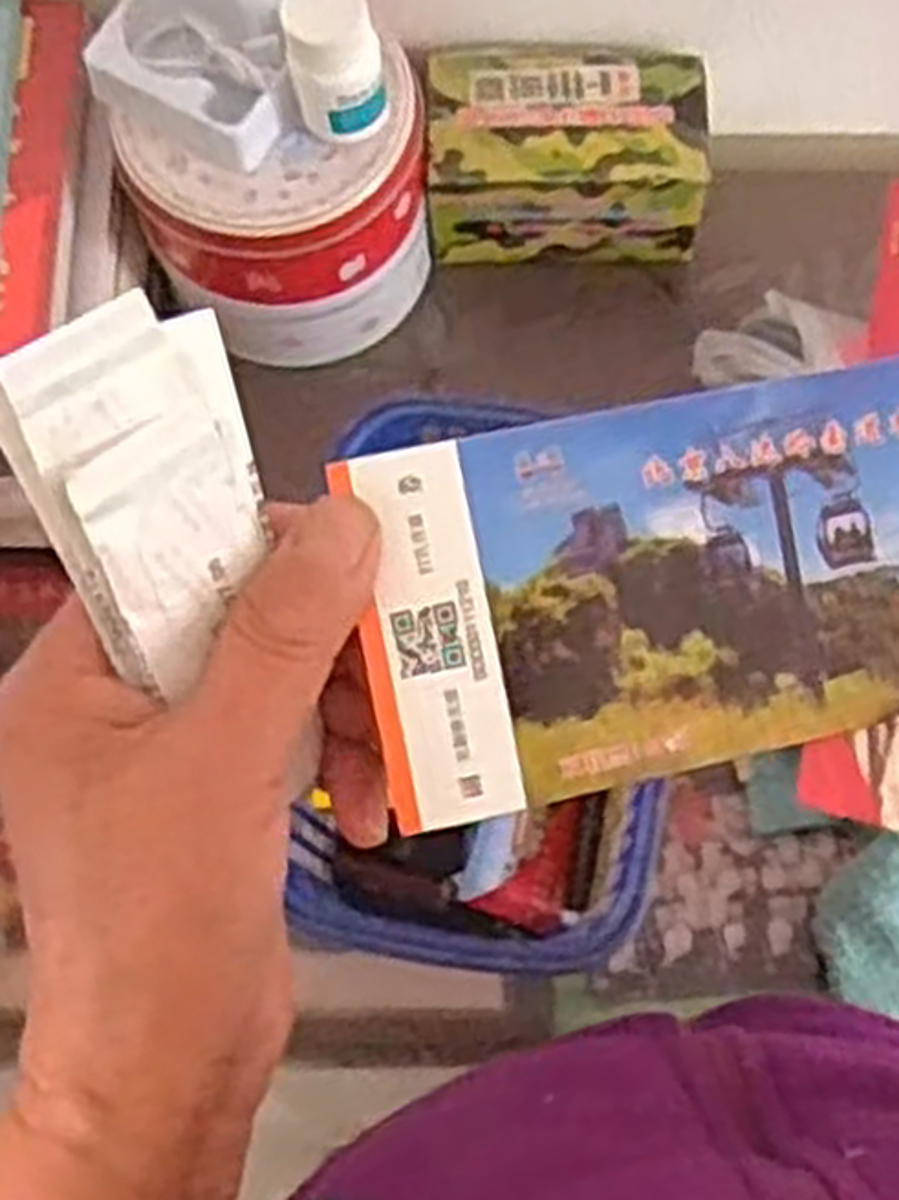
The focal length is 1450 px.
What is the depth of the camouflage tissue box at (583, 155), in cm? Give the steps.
Opposite edges: (427, 154), (710, 154)
Physical span ≈ 14.0 cm
Span in pixels = 710 - 427 = 283 px
Distance = focal length * physical span / span in pixels = 1450 * 14.0 / 283 = 71.7 cm
